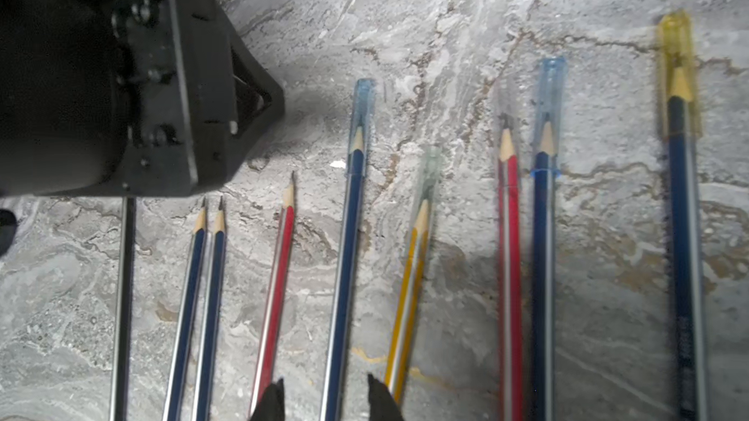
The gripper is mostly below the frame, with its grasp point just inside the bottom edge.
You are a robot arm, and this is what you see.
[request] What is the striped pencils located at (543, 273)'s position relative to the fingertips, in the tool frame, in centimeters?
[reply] right by 7.8 centimeters; up by 0.4 centimeters; forward by 4.7 centimeters
